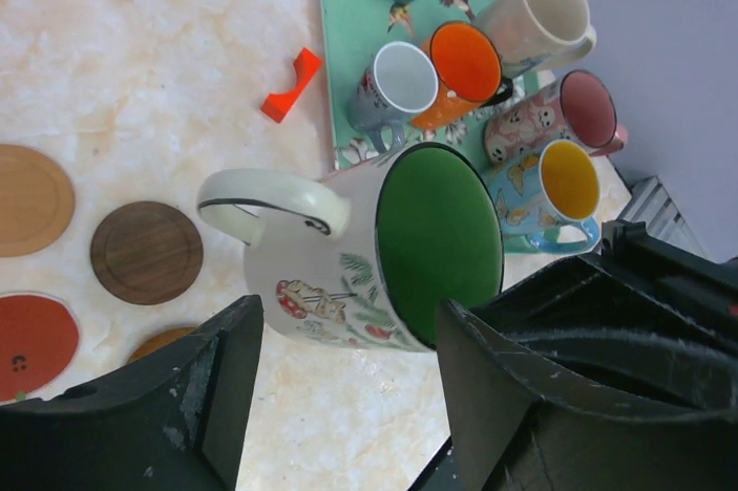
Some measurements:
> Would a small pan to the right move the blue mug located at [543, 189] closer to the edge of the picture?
no
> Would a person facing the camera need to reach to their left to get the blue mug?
yes
